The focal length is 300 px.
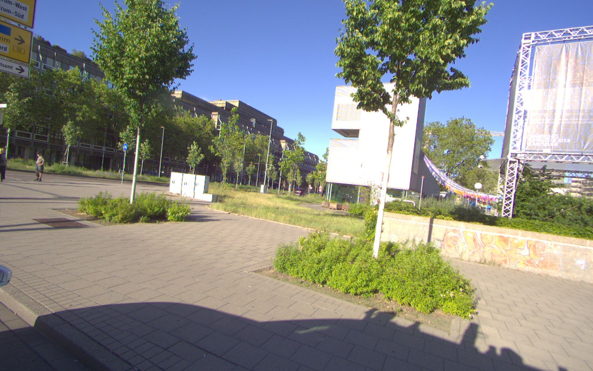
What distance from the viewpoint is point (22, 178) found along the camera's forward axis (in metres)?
19.6

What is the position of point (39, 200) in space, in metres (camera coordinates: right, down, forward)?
(-8.49, 0.22, 10.00)

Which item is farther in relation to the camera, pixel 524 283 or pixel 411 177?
pixel 411 177

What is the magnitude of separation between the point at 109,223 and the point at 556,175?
2034 cm

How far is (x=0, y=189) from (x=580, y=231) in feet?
72.0

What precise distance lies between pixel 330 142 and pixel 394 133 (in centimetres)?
3113

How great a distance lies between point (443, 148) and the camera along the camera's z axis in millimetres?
68105

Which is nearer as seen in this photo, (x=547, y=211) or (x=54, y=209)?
(x=54, y=209)

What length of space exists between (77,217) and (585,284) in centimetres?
1202

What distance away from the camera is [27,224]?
6.41 metres

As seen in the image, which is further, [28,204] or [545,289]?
[28,204]

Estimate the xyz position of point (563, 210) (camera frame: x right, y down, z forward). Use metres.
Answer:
(10.72, 0.63, 12.31)

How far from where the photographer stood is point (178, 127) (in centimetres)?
6966

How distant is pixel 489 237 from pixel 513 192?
9.00 m

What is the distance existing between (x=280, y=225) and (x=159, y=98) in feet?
17.2

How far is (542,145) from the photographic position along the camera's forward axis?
1238 cm

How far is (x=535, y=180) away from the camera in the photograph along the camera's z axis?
13.7 metres

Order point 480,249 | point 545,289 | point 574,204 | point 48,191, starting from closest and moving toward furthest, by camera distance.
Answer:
point 545,289
point 480,249
point 574,204
point 48,191

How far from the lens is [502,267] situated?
741 centimetres

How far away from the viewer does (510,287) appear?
563 centimetres

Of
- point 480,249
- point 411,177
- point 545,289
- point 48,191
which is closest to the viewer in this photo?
point 545,289

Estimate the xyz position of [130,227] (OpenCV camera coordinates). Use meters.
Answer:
(-3.96, 0.76, 7.20)

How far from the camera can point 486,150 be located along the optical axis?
66.2 meters
